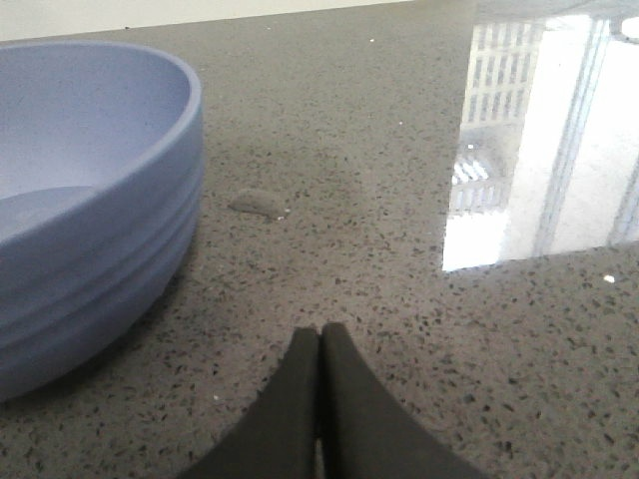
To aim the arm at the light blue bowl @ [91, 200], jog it 2.0 in to the left and 1.6 in up.
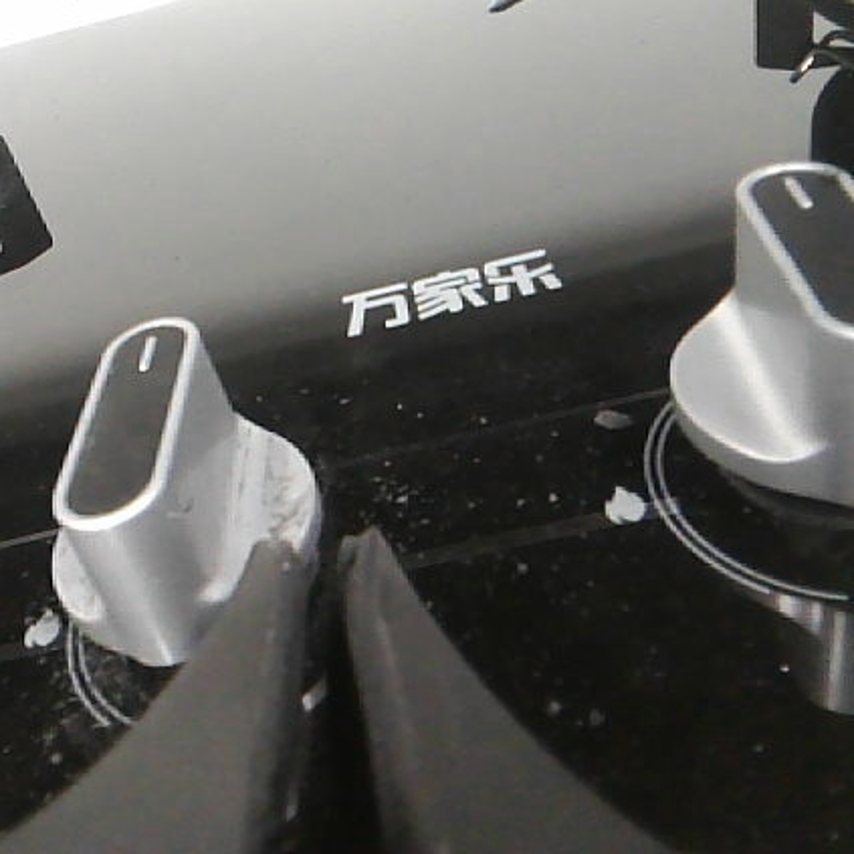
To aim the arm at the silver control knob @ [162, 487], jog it 0.8 in to the left and 0.2 in up.
